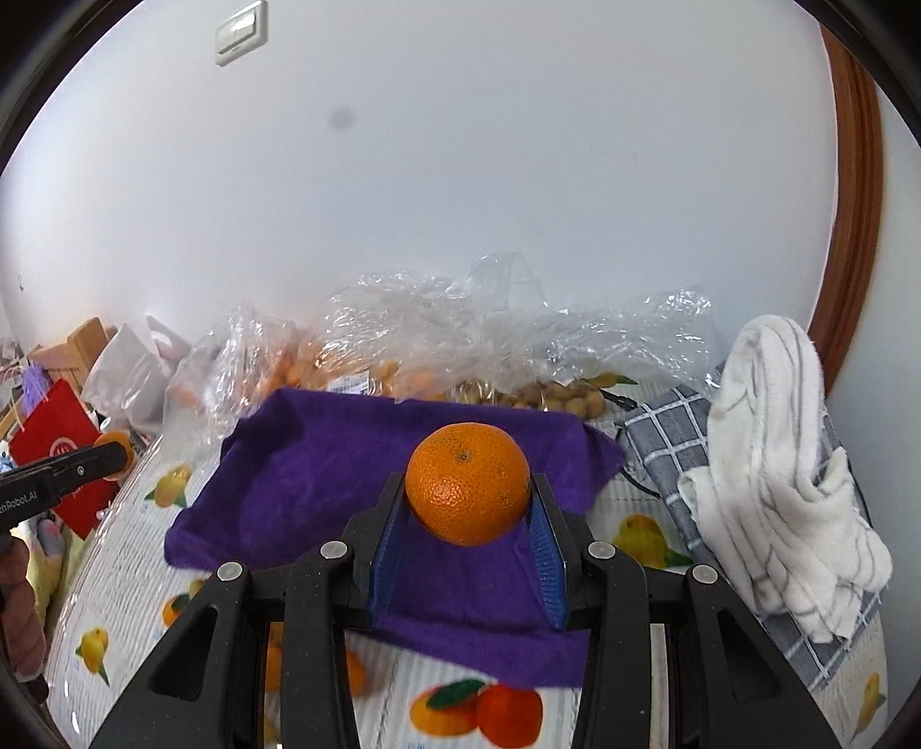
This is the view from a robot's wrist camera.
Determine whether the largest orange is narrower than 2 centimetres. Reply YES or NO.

NO

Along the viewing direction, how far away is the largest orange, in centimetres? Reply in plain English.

About 9.8 centimetres from the camera.

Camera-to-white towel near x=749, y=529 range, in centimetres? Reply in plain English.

17.9 centimetres from the camera.

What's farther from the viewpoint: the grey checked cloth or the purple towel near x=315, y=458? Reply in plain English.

The purple towel lies farther out.

